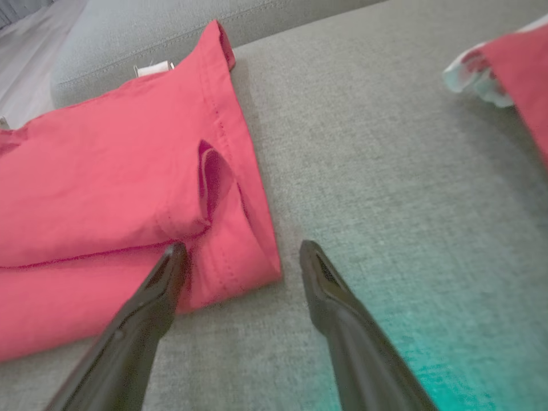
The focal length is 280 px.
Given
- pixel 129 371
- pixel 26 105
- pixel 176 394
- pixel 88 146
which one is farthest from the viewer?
pixel 26 105

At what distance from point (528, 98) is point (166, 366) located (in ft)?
0.47

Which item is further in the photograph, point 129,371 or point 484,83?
point 484,83

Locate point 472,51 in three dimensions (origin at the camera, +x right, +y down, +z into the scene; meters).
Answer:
(0.072, -0.056, 0.114)

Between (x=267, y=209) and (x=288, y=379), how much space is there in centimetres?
5.9

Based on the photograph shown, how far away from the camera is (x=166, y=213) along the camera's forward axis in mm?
99

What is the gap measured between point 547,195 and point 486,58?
0.05m

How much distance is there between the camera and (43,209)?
0.13m

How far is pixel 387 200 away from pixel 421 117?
50mm

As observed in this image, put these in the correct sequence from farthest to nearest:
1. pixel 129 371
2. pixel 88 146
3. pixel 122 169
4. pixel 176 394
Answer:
pixel 88 146
pixel 122 169
pixel 176 394
pixel 129 371

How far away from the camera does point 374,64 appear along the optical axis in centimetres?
17.2

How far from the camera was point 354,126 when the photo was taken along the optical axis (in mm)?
139

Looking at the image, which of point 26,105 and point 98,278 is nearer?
point 98,278

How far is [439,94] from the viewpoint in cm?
14.4

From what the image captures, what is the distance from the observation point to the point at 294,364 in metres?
0.08

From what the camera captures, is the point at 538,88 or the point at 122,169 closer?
the point at 538,88

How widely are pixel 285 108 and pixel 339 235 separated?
0.277 ft

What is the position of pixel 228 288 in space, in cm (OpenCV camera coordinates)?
(-1.5, 2.8, 9.1)

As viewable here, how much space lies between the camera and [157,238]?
10.3 cm

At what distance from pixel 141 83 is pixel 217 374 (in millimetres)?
217

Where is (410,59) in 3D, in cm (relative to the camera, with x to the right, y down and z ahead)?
(7.4, -8.0, 16.9)

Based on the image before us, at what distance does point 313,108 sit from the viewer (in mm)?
154

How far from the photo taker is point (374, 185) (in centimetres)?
11.6
